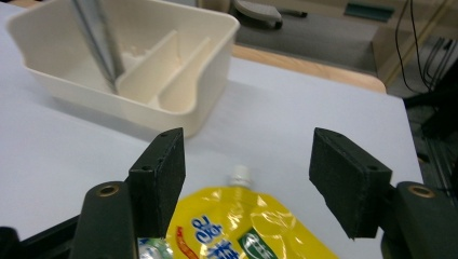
Relative to the camera, the white cap sits at a depth of 218 millimeters.
In reality, the white cap is 16 millimeters wide.
